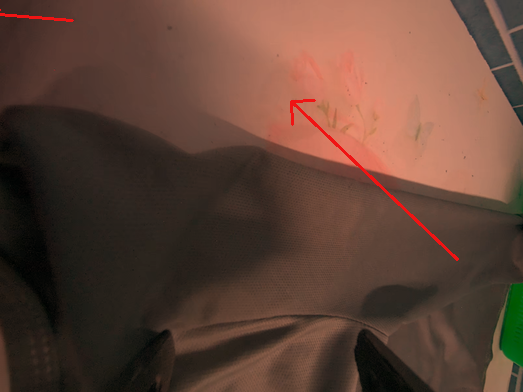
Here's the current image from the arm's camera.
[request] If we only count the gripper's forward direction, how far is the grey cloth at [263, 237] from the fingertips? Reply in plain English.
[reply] The forward offset of the grey cloth at [263, 237] from the gripper's fingertips along the tool axis is 3.4 centimetres.
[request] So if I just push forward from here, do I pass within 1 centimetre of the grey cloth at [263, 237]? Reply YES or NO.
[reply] NO
